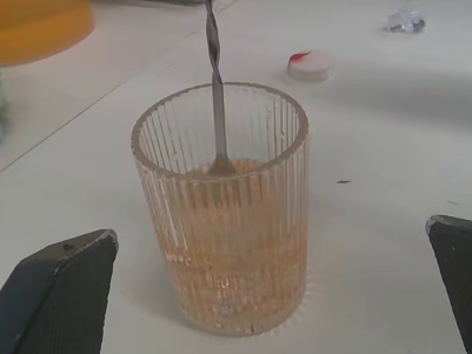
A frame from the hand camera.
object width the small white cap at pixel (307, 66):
3.8 cm.
